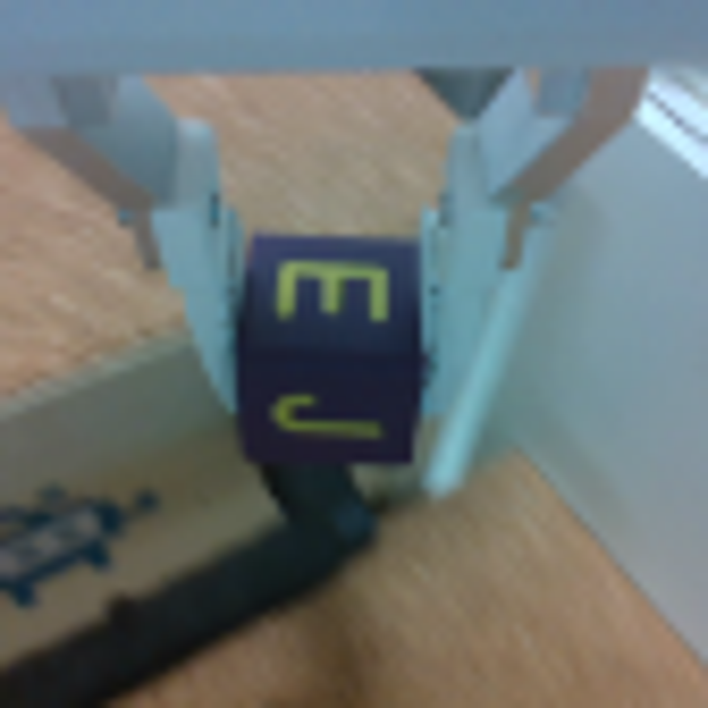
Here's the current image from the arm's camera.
Estimate the distance between the camera and pixel (316, 88). Along the camera's viewing axis, pixel (316, 88) is 47.1 cm out.
Which is the far one, pixel (686, 585) or pixel (375, 535)? Looking at pixel (686, 585) and pixel (375, 535), the one further back is pixel (686, 585).
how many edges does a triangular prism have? 9 edges
Looking at this photo, what's the depth of the point near (105, 526)? Seen from the camera, the point near (105, 526) lies at a depth of 38.3 cm.
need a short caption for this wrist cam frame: A robot gripper holds a dark lettered block above a wood-grain surface.
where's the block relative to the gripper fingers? The block is between the two gripper fingers.
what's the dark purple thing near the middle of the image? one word Block
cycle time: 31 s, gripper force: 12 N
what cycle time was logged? 31 s
